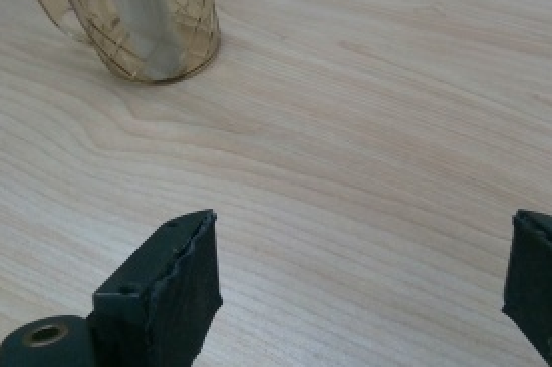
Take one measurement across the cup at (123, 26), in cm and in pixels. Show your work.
Real size: about 9.6 cm
Endpoints: (57, 26), (217, 26)
Apparent size = 217 - 57 = 160 px
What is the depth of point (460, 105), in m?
0.234
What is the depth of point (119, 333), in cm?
6.6
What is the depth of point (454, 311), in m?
0.169
